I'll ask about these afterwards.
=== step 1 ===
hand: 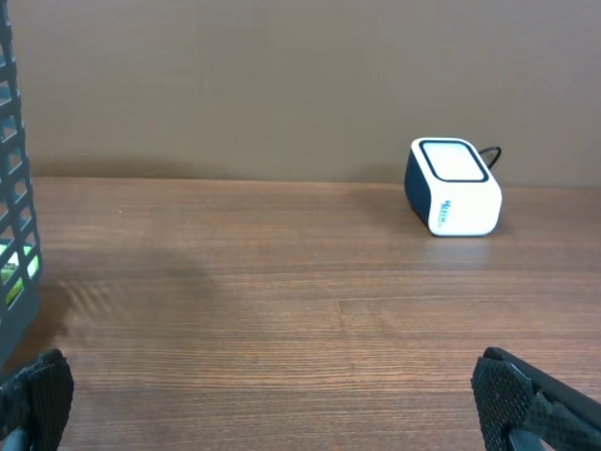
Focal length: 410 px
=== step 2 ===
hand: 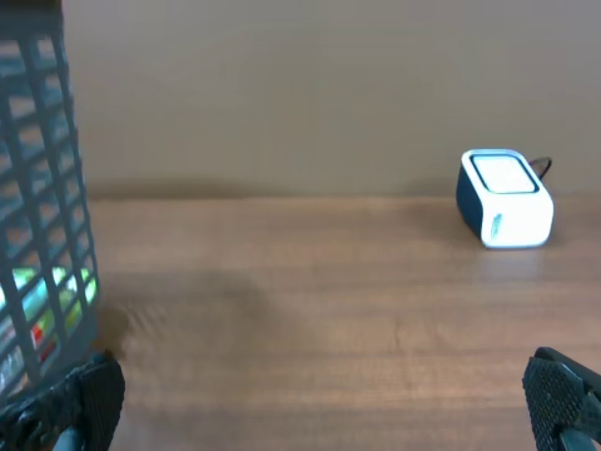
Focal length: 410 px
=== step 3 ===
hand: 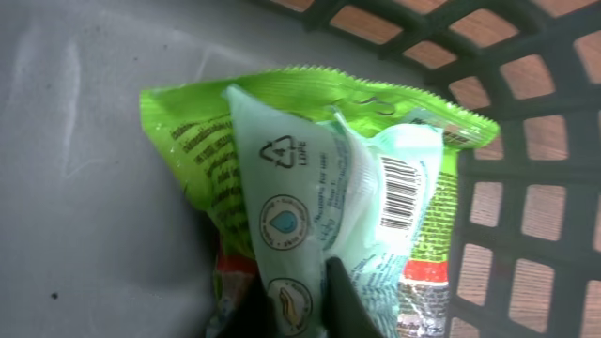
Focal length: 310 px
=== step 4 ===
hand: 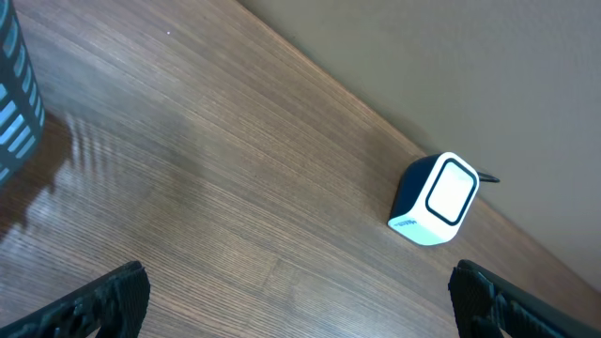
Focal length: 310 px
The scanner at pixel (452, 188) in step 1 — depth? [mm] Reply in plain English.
It's about 490 millimetres away.
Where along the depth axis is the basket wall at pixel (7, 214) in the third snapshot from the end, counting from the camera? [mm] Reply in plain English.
Maybe 236 millimetres.
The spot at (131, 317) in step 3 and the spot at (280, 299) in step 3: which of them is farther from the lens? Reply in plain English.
The spot at (131, 317) in step 3 lies farther out.
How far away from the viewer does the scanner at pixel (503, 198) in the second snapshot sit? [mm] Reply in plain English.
That's 469 millimetres.
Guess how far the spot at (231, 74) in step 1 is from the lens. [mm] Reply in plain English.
That's 556 millimetres.
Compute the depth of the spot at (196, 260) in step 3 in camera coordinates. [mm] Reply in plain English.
About 121 millimetres from the camera.
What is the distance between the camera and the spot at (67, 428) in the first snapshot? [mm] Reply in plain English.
It's 256 millimetres away.
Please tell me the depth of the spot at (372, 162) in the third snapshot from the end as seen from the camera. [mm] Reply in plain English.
615 millimetres from the camera.
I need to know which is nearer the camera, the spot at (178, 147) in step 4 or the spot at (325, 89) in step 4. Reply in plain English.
The spot at (178, 147) in step 4.
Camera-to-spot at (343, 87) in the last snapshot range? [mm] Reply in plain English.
The spot at (343, 87) in the last snapshot sits about 493 millimetres away.
